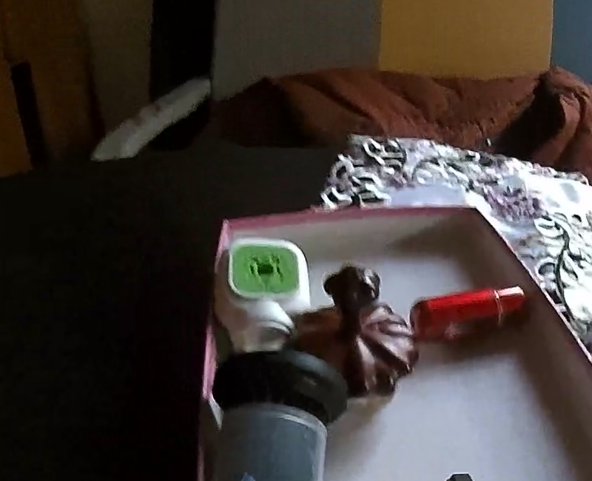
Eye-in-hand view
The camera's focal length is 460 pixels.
Question: The red tube at pixel (465, 311) — depth, in cm? Answer "n/a" if you can't see it.
Answer: 23.7 centimeters

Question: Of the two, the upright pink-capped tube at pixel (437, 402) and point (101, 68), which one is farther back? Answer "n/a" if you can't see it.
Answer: n/a

Question: Which one is farther, camera-wise: point (364, 211) or point (368, 314)?
Answer: Point (364, 211)

Question: is there a black lid here
Answer: Yes

